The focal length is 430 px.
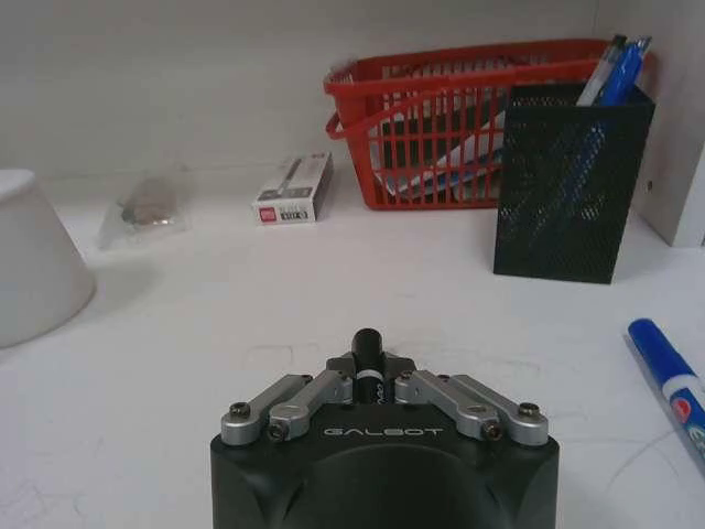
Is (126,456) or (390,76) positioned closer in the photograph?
(126,456)

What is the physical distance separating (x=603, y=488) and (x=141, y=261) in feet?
1.161

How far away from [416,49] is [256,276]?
31.5 cm

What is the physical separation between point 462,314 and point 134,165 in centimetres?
52.4

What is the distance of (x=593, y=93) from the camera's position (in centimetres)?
26.9

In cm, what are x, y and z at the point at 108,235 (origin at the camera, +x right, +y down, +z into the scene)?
(-22.4, -3.1, 40.4)

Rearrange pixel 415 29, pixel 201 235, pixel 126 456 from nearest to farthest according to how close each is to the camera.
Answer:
pixel 126 456 → pixel 201 235 → pixel 415 29

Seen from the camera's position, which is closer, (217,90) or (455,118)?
(455,118)

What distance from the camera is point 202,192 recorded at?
501 mm

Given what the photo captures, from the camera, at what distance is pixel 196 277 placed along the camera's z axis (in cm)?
33.6

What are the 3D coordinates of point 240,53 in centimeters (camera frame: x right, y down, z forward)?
(-12.3, -24.8, 49.5)

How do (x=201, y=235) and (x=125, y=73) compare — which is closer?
(x=201, y=235)

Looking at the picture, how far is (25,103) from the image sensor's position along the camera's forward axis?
0.574 meters

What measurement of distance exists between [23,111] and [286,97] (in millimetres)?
374

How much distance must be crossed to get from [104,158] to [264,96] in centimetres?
25.8

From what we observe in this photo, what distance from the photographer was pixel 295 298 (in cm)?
29.5

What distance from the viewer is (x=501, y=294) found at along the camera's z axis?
0.273 meters

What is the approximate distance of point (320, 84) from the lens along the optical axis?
0.499 m

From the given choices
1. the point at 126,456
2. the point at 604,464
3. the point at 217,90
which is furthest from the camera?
the point at 217,90

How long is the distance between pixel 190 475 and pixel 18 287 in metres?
0.183

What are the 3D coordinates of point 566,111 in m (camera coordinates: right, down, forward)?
(0.116, -0.083, 0.227)

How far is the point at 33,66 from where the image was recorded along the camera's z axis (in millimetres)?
546

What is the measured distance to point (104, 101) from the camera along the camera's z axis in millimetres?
554
